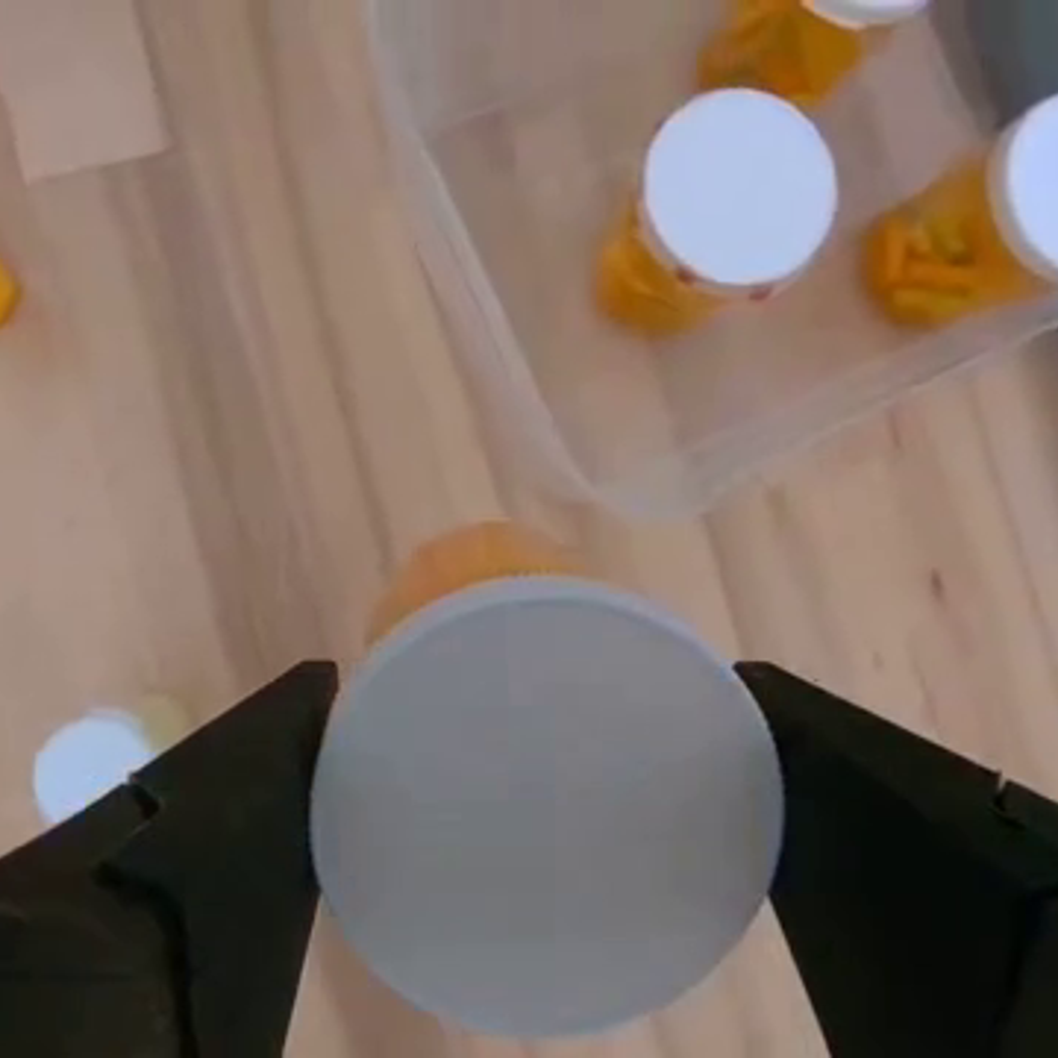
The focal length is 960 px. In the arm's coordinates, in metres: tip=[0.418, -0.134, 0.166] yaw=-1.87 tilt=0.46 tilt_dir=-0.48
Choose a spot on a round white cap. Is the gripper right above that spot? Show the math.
Round white cap: pixel (551, 780)
Going straight down, the gripper lands at: (554, 696)
Offset right in the picture ≈ -0.005 m
Offset up in the picture ≈ -0.006 m
Picture right, in the arm's axes = (cos(yaw), sin(yaw)) = (cos(-1.87), sin(-1.87)) = (-0.295, -0.956)
Picture up, in the arm's axes = (-sin(yaw), cos(yaw)) = (0.956, -0.295)
Move = offset right × picture right + offset up × picture up = -0.005 × (-0.295, -0.956) + (-0.006) × (0.956, -0.295) = (-0.004, 0.007) m
Goal = tip + move = (0.418, -0.134) + (-0.004, 0.007) = (0.414, -0.127) m
Distance to move = √((-0.004)² + 0.007²) = 0.008 m
Lined up (within 0.02 m)? 0.008 < 0.02, so yes
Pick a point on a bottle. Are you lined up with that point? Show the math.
Bottle: pixel (1044, 218)
Going straight down, the gripper lands at: (554, 696)
Offset right in the picture ≈ 0.135 m
Offset up in the picture ≈ 0.103 m
Picture right, in the arm's axes = (cos(yaw), sin(yaw)) = (cos(-1.87), sin(-1.87)) = (-0.295, -0.956)
Picture up, in the arm's axes = (-sin(yaw), cos(yaw)) = (0.956, -0.295)
Move = offset right × picture right + offset up × picture up = 0.135 × (-0.295, -0.956) + 0.103 × (0.956, -0.295) = (0.059, -0.159) m
Goal = tip + move = (0.418, -0.134) + (0.059, -0.159) = (0.477, -0.293) m
Distance to move = √(0.059² + (-0.159)²) = 0.170 m
Lined up (within 0.02 m)? 0.170 ≥ 0.02, so no
